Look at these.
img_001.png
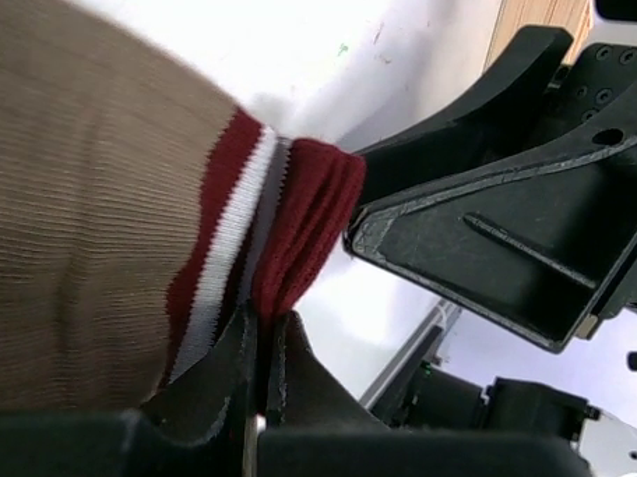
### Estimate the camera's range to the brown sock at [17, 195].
Roughly 7.9 cm.

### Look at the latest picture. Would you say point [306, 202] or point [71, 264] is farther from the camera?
Point [306, 202] is deeper.

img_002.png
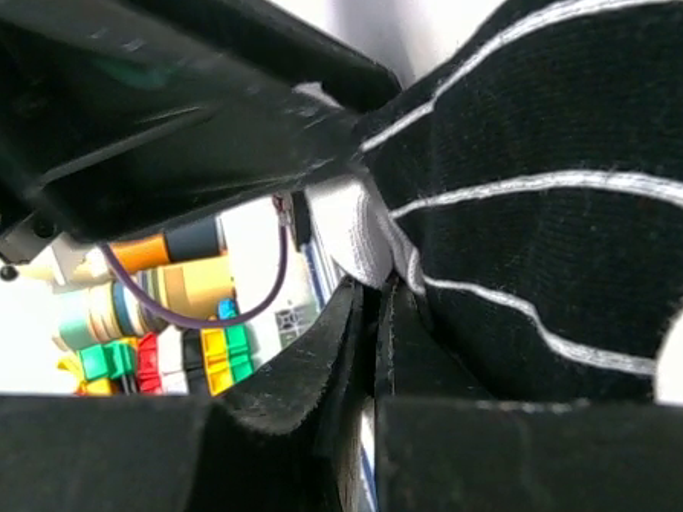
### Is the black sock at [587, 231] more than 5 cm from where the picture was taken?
Yes.

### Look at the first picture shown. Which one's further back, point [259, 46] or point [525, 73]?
It's point [525, 73].

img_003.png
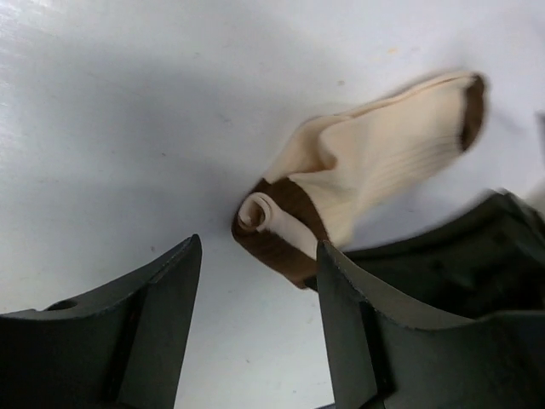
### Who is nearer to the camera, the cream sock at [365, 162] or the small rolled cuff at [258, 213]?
The small rolled cuff, I think.

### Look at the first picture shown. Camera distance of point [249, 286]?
About 14.6 cm.

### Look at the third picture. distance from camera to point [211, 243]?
The depth is 19.1 cm.

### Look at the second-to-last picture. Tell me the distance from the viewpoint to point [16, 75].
Somewhere near 14.4 cm.

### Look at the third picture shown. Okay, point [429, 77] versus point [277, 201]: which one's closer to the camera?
Point [277, 201], it seems.

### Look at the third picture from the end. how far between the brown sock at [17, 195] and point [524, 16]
I'd say 39.3 cm.

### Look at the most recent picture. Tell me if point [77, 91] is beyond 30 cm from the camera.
No.

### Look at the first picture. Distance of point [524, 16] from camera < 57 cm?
Yes.

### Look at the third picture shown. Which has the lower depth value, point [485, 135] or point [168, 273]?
That would be point [168, 273].

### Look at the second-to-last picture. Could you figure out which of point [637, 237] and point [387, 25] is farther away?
point [387, 25]

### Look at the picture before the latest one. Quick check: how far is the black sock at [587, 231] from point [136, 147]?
~12.1 cm

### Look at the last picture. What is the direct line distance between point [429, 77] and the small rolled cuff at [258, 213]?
Around 15.5 cm, point to point.

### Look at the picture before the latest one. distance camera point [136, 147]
Somewhere near 15.4 cm.

